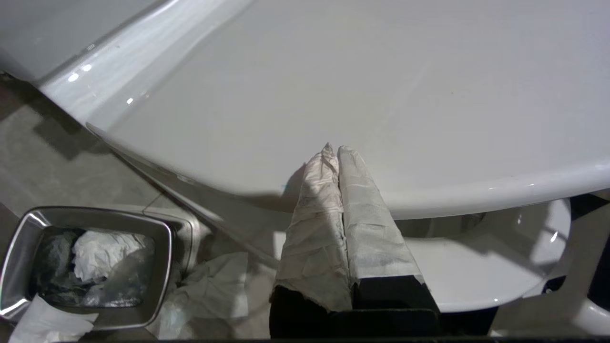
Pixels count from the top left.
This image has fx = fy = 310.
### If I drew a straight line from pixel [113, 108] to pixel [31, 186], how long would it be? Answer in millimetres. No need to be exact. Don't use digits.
Five hundred ninety-five millimetres.

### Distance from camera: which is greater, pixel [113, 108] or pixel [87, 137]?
Pixel [87, 137].

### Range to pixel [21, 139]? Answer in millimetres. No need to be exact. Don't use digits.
Seven hundred seventy-one millimetres.

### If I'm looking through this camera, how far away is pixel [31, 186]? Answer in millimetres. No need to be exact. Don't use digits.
Seven hundred sixty-three millimetres.

